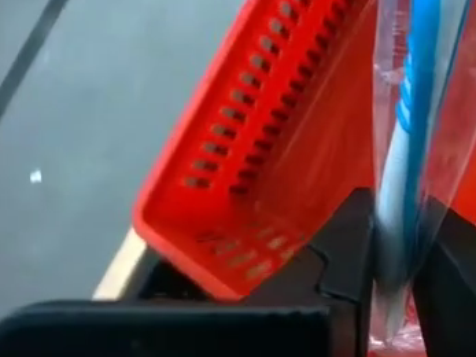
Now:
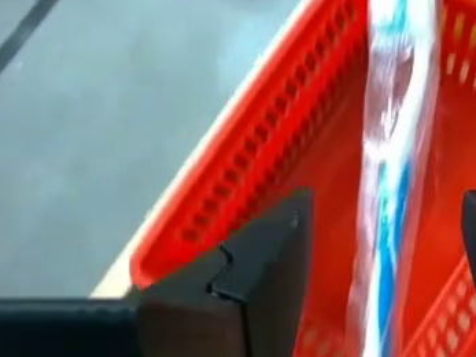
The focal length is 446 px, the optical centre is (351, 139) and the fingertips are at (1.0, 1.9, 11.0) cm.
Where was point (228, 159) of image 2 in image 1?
[228, 96]
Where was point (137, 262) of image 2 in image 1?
[138, 213]
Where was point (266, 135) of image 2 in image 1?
[268, 66]
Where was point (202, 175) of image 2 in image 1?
[201, 114]
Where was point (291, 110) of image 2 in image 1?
[294, 37]
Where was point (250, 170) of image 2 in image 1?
[255, 108]
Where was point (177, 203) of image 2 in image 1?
[177, 148]
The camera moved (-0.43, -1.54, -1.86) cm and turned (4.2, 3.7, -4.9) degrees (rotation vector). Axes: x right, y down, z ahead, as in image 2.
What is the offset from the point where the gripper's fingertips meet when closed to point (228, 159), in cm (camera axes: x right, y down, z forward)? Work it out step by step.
Match in image 1: (228, 96)
Lens distortion: small
With the camera's turn undone = (228, 96) rotated by (-4.2, -3.7, 4.9) degrees = (200, 117)
Disparity in y = 117 − 159 = -42 px
Pixels from centre = 117 − 139 = -22 px
Depth = (focal length × move down − pixels from centre × move ahead) ÷ disparity = (446 × (-1.54) − (-22) × (-1.86)) ÷ (-42) = (-686.84 − 40.92) ÷ (-42) = -727.76 ÷ (-42) = 17.3 cm
Right of the camera = (x − centre x) × depth ÷ focal length = (228 − 351) × 17.3 ÷ 446 = -4.8 cm
Down from the camera = (y − centre y) × depth ÷ focal length = (159 − 139) × 17.3 ÷ 446 = 0.8 cm
From the fingertips = (right, down, depth) − fingertips = (-4.8, 0.8, 17.3) − (1.0, 1.9, 11.0) = (-5.8, -1.1, 6.3) cm
Between the fingers? no
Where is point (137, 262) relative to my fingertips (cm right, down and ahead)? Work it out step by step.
Match in image 1: (138, 213)
Lens distortion: small
With the camera's turn undone = (138, 213) rotated by (-4.2, -3.7, 4.9) degrees = (91, 229)
Disparity in x = 91 − 137 = -46 px
Pixels from centre = 91 − 351 = -260 px
Depth = (focal length × move right − pixels from centre × move ahead) ÷ disparity = (446 × (-0.43) − (-260) × (-1.86)) ÷ (-46) = (-191.78 − 483.6) ÷ (-46) = -675.38 ÷ (-46) = 14.7 cm
Right of the camera = (x − centre x) × depth ÷ focal length = (137 − 351) × 14.7 ÷ 446 = -7.1 cm
Down from the camera = (y − centre y) × depth ÷ focal length = (262 − 139) × 14.7 ÷ 446 = 4.1 cm
From the fingertips = (right, down, depth) − fingertips = (-7.1, 4.1, 14.7) − (1.0, 1.9, 11.0) = (-8.1, 2.2, 3.7) cm
Between the fingers? no
